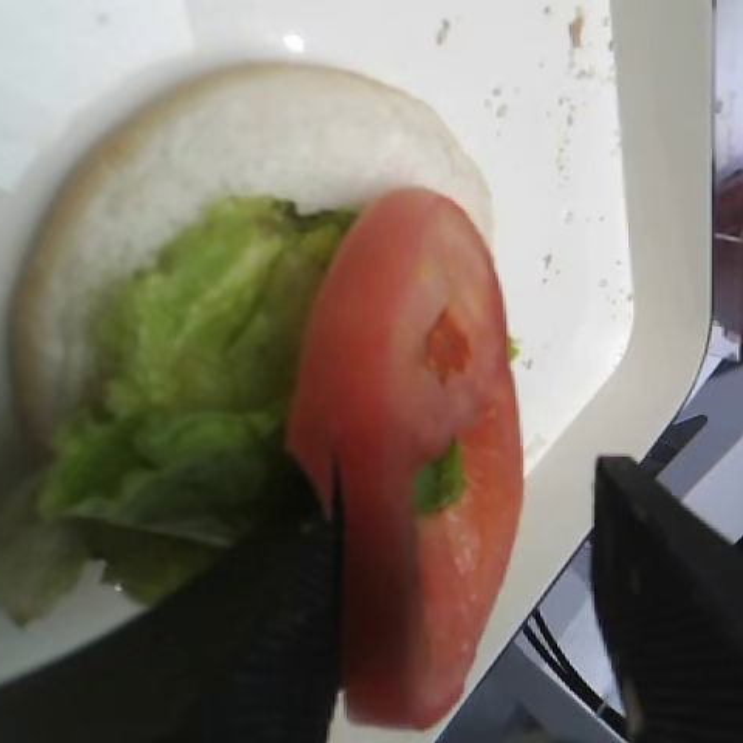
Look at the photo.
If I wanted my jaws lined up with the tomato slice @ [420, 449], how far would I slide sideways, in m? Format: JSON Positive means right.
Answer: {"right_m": -0.009}
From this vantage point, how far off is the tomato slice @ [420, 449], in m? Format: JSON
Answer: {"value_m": 0.107}
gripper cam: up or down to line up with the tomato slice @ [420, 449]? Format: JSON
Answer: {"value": "up"}
